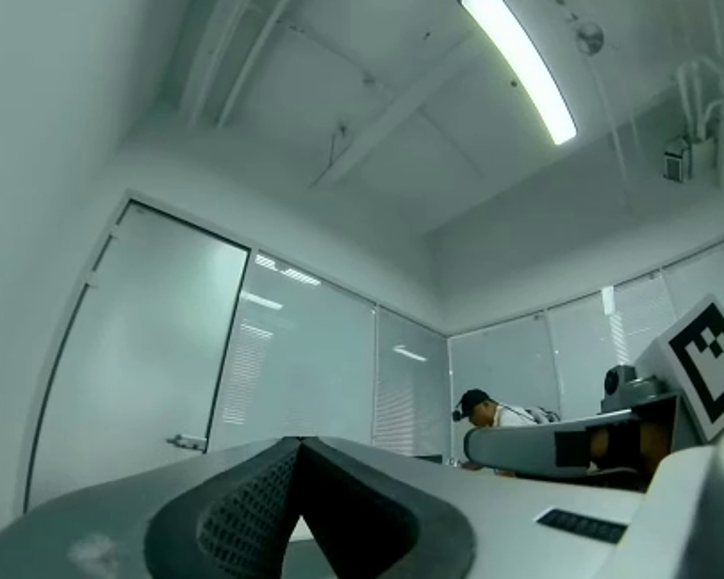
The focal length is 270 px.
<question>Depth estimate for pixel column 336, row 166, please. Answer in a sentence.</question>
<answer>Pixel column 336, row 166 has a depth from the camera of 2.49 m.</answer>
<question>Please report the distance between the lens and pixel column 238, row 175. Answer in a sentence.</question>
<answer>Pixel column 238, row 175 lies at roughly 1.96 m from the camera.</answer>
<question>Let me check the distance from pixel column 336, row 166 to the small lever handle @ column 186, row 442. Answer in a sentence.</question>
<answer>The distance of pixel column 336, row 166 from the small lever handle @ column 186, row 442 is about 2.55 m.</answer>
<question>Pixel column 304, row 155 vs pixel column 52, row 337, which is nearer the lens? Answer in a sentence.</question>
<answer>Checking pixel column 304, row 155 against pixel column 52, row 337, the one with less depth is pixel column 52, row 337.</answer>
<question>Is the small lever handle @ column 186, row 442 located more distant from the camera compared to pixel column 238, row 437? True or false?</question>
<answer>false</answer>
